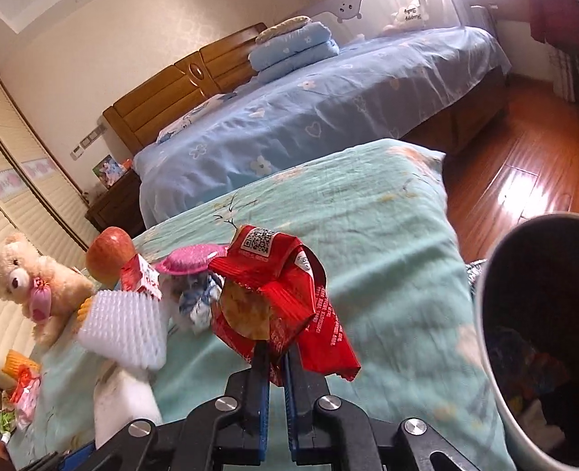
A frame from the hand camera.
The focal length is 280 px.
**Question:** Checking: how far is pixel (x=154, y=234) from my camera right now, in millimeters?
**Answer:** Around 441 mm

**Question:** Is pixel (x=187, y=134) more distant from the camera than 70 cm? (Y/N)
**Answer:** Y

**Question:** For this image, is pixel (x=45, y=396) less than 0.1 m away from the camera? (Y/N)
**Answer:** N

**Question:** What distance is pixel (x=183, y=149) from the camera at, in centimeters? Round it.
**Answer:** Around 58 cm

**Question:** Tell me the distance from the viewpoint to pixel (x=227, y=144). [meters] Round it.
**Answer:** Around 0.54 m

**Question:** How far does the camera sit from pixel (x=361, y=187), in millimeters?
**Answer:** Around 266 mm

